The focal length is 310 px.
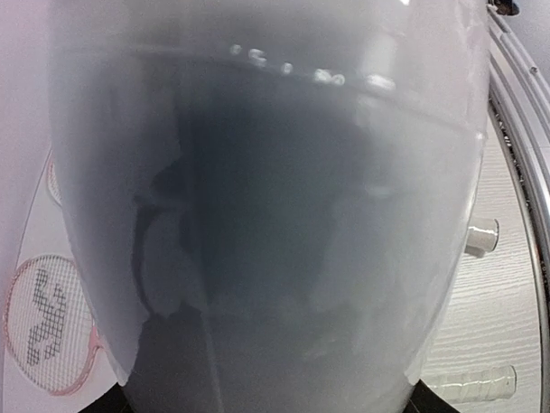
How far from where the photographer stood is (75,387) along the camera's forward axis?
0.913 ft

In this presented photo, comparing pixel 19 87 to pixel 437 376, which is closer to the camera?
pixel 437 376

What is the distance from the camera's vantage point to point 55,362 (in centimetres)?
29.5

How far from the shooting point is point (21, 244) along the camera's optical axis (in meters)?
0.403

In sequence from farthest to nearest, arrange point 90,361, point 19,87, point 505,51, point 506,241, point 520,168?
point 19,87 > point 505,51 > point 90,361 > point 520,168 > point 506,241

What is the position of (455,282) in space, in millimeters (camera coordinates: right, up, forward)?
(165, -70, 242)

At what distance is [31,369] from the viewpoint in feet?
0.980

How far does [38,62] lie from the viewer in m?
0.445

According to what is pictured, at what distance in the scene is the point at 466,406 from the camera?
194 mm

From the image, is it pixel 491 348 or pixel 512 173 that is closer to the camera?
pixel 491 348

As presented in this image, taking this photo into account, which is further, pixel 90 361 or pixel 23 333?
pixel 23 333

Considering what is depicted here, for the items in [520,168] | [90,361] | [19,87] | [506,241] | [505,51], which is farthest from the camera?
[19,87]

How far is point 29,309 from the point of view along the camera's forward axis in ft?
1.113

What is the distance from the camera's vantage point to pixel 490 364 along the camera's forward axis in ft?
0.668

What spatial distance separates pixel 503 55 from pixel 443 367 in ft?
1.317

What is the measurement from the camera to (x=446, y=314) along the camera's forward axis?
233mm

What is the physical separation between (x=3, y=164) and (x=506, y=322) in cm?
73.1

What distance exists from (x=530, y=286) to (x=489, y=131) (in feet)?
0.579

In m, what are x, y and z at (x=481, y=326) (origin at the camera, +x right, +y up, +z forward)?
(0.186, -0.109, 0.220)

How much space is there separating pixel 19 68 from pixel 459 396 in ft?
2.628

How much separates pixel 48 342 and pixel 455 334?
1.563ft

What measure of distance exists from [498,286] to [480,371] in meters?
0.080

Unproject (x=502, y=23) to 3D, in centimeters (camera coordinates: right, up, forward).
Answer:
(36.1, 28.4, 33.2)
